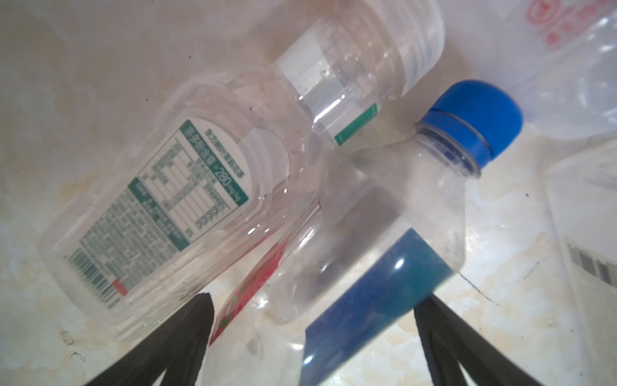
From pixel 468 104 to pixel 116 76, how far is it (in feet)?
0.586

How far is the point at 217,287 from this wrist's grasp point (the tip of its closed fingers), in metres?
0.082

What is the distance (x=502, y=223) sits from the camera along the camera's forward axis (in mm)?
119

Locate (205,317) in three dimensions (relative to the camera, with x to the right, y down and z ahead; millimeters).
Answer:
(-45, 53, 91)

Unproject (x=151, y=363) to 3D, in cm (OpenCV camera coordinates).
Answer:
(-4.6, 4.8, 6.2)

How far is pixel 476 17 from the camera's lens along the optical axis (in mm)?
101

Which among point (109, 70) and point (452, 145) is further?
point (109, 70)

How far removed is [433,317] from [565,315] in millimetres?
114

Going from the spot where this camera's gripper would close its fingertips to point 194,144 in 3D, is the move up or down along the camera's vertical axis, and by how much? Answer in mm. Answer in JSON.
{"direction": "up", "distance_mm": 63}

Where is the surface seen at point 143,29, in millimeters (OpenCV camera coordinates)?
(-93, -79, 117)

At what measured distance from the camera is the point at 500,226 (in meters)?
0.120

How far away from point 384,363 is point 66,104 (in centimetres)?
25.3

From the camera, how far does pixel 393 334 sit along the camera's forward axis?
0.457ft

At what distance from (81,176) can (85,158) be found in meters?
0.012

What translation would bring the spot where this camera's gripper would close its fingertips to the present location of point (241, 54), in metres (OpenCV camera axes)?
(-0.037, -0.115, 0.021)

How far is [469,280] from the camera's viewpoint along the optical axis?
0.418 feet

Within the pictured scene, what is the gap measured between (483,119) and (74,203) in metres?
0.231

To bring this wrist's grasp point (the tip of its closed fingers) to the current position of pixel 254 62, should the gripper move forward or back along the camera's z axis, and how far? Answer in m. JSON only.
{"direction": "forward", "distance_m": 0.021}

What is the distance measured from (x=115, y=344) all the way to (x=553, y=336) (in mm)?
299

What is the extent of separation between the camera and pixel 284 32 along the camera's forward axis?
111mm

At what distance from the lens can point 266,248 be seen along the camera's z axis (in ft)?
0.444

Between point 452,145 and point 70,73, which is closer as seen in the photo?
point 452,145

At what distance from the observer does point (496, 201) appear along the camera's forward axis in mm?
117

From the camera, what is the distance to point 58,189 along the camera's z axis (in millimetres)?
142
